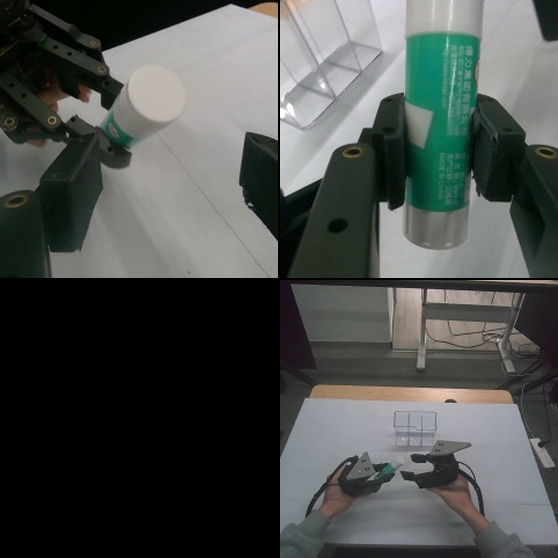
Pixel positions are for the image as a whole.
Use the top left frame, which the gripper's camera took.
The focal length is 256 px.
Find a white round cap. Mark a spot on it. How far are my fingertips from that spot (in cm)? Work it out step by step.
Where the fingertips would meet: pixel (168, 151), depth: about 11.2 cm
White round cap: pixel (155, 96), depth: about 10.4 cm
Forward = object depth - fingertip depth = 10.4 - 11.2 = -0.8 cm
Right of the fingertips: about -0.6 cm
Down from the fingertips: about -2.3 cm
Total distance = sqrt(forward^2 + right^2 + down^2) = sqrt((-0.8)^2 + (-0.6)^2 + (-2.3)^2) = 2.5 cm
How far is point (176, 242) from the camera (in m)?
0.188
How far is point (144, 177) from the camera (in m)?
0.238
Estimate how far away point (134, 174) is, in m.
0.243
